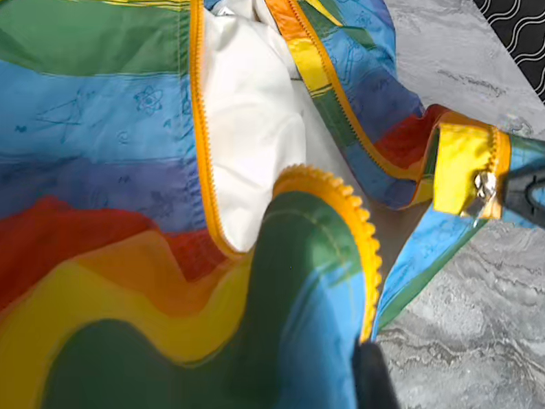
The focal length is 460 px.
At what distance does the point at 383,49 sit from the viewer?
457 mm

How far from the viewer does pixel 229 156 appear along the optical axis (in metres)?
0.35

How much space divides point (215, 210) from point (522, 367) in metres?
0.32

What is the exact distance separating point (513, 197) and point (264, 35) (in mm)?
234

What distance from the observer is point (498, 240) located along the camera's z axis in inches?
18.66

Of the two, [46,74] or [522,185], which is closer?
[522,185]

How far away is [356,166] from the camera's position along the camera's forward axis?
414 millimetres

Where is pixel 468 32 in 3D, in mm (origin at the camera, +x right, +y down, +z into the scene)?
(293, -238, 621)

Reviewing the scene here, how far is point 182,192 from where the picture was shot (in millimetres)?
320

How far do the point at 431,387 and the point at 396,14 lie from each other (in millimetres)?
419

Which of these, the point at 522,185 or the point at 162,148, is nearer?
the point at 522,185

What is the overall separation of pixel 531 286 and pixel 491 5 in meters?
0.48

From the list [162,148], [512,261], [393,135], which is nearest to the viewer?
[162,148]

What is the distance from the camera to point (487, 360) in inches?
16.20

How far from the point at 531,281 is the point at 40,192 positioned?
1.464 feet

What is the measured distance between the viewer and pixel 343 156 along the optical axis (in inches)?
16.56

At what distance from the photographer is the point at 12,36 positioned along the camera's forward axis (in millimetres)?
300

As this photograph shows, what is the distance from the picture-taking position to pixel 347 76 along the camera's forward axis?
42.8cm

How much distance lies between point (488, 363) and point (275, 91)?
29.0cm

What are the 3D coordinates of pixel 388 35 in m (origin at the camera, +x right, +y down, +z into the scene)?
(0.125, -0.170, 0.464)

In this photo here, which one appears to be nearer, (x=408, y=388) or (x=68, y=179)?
(x=68, y=179)

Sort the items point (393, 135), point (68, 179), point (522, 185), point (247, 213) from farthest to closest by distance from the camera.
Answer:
1. point (393, 135)
2. point (247, 213)
3. point (68, 179)
4. point (522, 185)

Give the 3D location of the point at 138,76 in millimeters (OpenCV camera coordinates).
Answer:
(-89, -84, 328)
